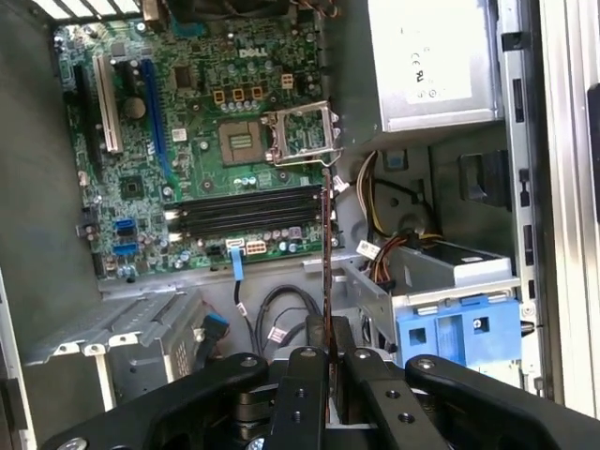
> Quick one: the point at (238, 412) or the point at (149, 106), which is farther out from the camera? Reply in plain English.
The point at (149, 106) sits farther back.
> Quick one: the point at (5, 201) or the point at (351, 265), which is farther out from the camera? Reply in plain English.
The point at (351, 265) sits farther back.
> Quick one: the point at (517, 91) or the point at (102, 58), which is farther out from the camera? Reply in plain English.
The point at (102, 58) sits farther back.
> What's the range from the camera to the point at (411, 165)? Reply in plain English.
The depth is 39.3 cm.
> Give me the direct distance from the point at (517, 91) to the point at (5, 201). Reply in plain English.
Around 34.7 cm, point to point.
> Roughly how far is the point at (238, 412) from the point at (149, 106) in the actual scene? Reply in plain English.
Around 32.3 cm.
> Kindly provide the distance between the point at (411, 165) and the point at (351, 265). Reply in plain English.
Approximately 13.0 cm.
